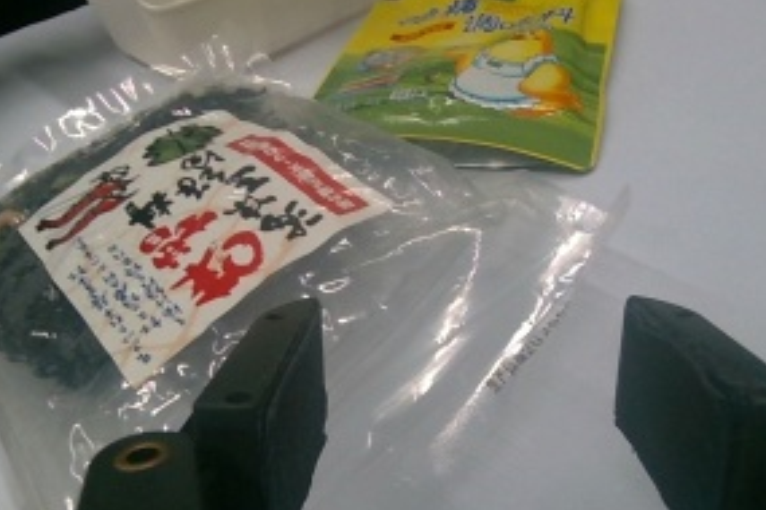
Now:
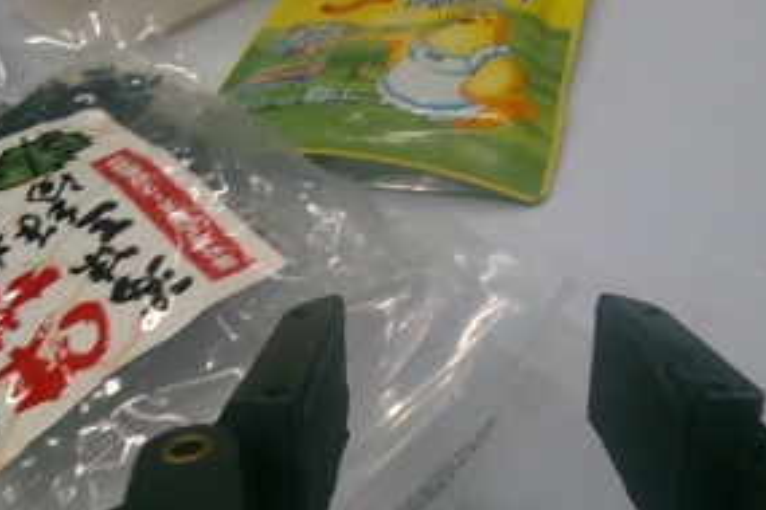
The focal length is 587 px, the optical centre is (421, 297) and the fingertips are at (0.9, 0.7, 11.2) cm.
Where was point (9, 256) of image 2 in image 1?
[173, 206]
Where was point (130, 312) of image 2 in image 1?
[277, 237]
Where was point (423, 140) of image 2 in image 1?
[490, 125]
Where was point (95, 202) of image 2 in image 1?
[237, 167]
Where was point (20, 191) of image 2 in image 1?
[174, 164]
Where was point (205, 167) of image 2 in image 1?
[320, 142]
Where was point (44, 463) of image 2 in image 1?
[221, 339]
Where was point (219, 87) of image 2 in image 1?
[312, 97]
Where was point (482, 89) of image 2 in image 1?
[536, 87]
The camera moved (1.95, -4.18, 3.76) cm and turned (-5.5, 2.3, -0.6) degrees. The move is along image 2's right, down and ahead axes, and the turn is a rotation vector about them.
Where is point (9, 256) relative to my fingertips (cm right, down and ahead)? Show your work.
In image 1: (173, 206)
Lens distortion: small
With the camera's turn undone = (173, 206) rotated by (5.5, -2.3, 0.6) degrees = (141, 142)
Disparity in x = 141 − 9 = 132 px
Pixels from centre = 141 − 421 = -280 px
Depth = (focal length × move right − pixels from centre × move ahead) ÷ disparity = (587 × 1.95 − (-280) × 3.76) ÷ 132 = (1144.65 − (-1052.8)) ÷ 132 = 2197.45 ÷ 132 = 16.6 cm
Right of the camera ≈ -11.8 cm
Down from the camera ≈ -1.2 cm
From the fingertips = (right, down, depth) − fingertips = (-11.8, -1.2, 16.6) − (0.9, 0.7, 11.2) = (-12.7, -1.9, 5.4) cm
Between the fingers? no
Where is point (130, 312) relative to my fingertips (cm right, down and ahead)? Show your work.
In image 1: (277, 237)
Lens distortion: small
With the camera's turn undone = (277, 237) rotated by (5.5, -2.3, 0.6) degrees = (250, 177)
Disparity in y = 177 − 312 = -135 px
Pixels from centre = 177 − 297 = -120 px
Depth = (focal length × move down − pixels from centre × move ahead) ÷ disparity = (587 × (-4.18) − (-120) × 3.76) ÷ (-135) = (-2453.66 − (-451.2)) ÷ (-135) = -2002.46 ÷ (-135) = 14.8 cm
Right of the camera = (x − centre x) × depth ÷ focal length = (130 − 421) × 14.8 ÷ 587 = -7.3 cm
Down from the camera = (y − centre y) × depth ÷ focal length = (312 − 297) × 14.8 ÷ 587 = 0.4 cm
From the fingertips = (right, down, depth) − fingertips = (-7.3, 0.4, 14.8) − (0.9, 0.7, 11.2) = (-8.2, -0.3, 3.6) cm
Between the fingers? no
